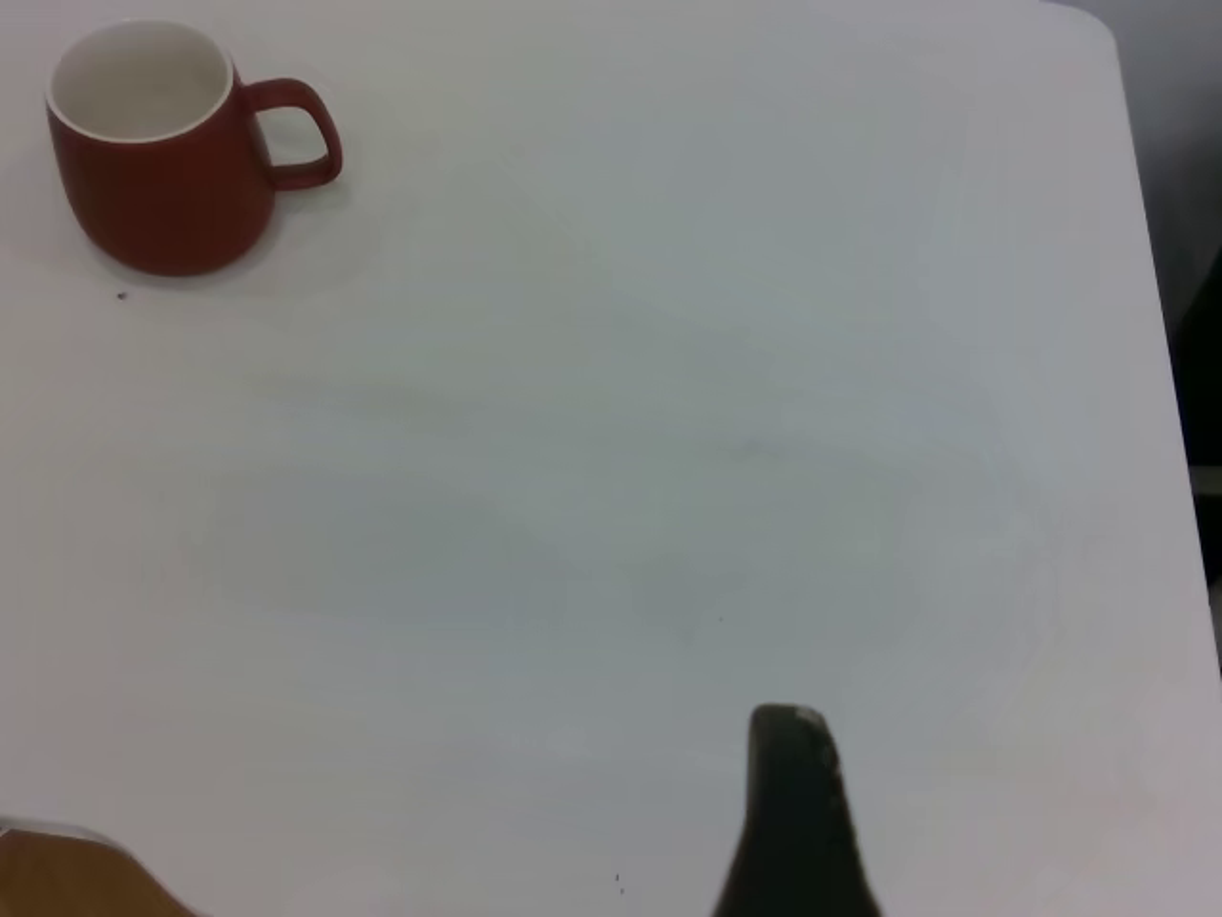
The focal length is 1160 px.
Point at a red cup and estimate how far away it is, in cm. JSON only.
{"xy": [153, 172], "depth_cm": 50.2}
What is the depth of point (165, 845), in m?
0.438
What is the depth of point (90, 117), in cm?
52.3
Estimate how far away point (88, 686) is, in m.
0.466
